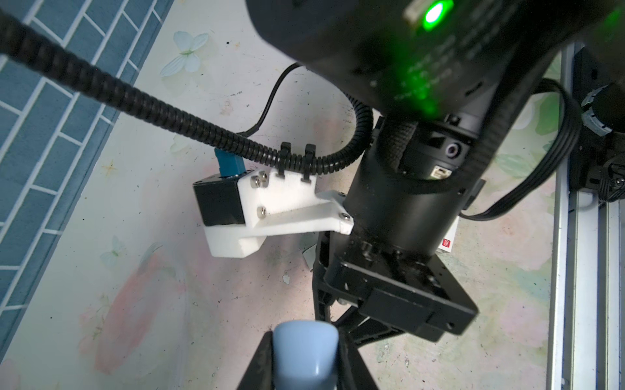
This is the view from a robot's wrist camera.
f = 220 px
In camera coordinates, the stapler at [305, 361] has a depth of 7.4 centimeters.
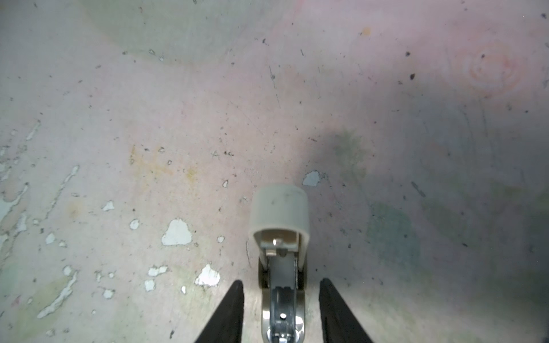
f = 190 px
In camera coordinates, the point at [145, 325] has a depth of 13.2 centimeters.
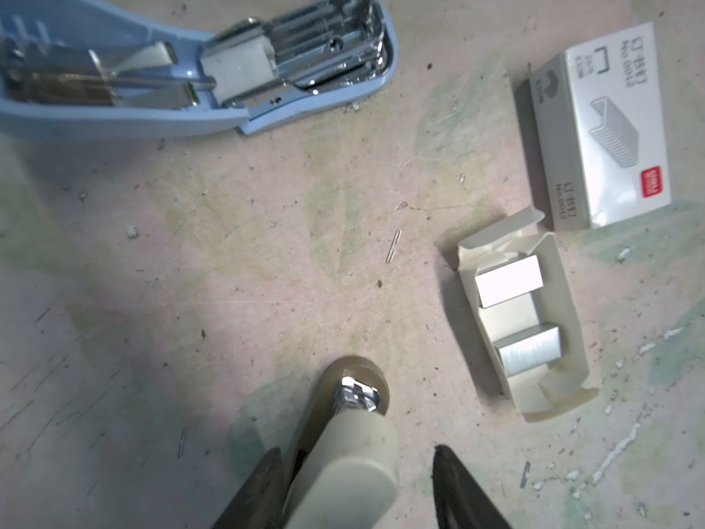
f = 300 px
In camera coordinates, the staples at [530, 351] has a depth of 11.5 centimeters.
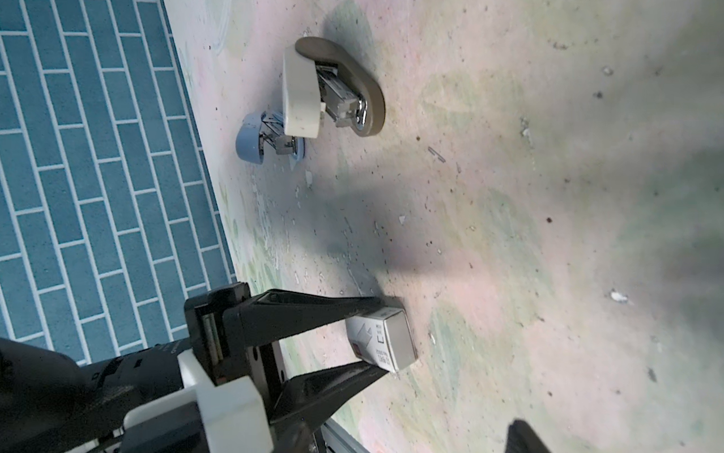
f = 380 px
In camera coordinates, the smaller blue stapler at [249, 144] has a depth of 29.0 centimeters.
